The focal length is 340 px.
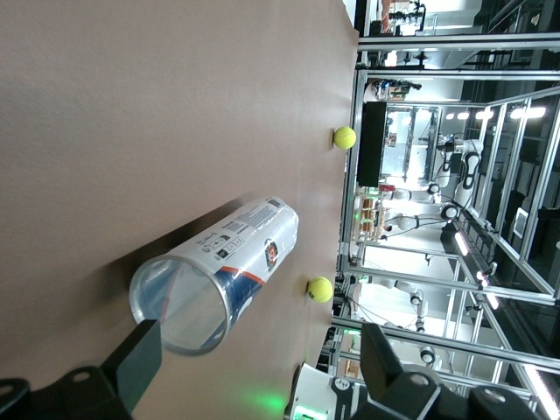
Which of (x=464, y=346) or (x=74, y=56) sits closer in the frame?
(x=74, y=56)

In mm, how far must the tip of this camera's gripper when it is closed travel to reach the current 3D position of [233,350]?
298

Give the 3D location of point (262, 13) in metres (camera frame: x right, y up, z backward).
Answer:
(-0.024, 0.237, -0.399)

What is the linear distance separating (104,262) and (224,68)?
0.706 ft

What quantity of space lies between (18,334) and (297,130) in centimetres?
52.2

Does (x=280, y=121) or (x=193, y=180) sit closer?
(x=193, y=180)

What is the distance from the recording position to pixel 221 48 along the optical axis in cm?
31.7

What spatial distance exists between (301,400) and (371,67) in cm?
172.2

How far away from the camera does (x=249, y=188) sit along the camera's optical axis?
16.82 inches

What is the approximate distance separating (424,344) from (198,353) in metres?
1.49

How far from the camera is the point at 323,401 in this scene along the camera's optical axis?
829 millimetres

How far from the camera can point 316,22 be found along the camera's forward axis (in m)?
0.66

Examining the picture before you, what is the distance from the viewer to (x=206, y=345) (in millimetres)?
240

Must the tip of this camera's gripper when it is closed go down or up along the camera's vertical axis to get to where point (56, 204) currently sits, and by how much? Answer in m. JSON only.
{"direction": "up", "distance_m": 0.067}

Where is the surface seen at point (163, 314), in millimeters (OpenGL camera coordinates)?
(-90, -76, -254)

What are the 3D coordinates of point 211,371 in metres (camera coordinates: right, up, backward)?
(-0.080, -0.176, -0.377)

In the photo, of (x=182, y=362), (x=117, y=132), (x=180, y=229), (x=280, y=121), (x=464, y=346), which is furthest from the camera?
(x=464, y=346)

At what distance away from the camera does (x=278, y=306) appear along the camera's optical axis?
2.074ft

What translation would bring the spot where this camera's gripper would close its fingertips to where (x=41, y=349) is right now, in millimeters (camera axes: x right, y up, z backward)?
(-115, -8, -10)

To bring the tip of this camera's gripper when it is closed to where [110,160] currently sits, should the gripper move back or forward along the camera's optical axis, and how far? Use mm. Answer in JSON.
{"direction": "forward", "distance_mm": 40}

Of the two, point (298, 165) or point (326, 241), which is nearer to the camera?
point (298, 165)

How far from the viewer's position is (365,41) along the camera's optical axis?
1271mm

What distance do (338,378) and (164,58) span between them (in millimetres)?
857

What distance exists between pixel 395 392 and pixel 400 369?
0.02 m

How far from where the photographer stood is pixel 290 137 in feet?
1.89

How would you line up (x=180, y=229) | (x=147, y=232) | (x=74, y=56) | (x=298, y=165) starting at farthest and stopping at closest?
(x=298, y=165), (x=180, y=229), (x=147, y=232), (x=74, y=56)

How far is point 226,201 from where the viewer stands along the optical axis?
366mm
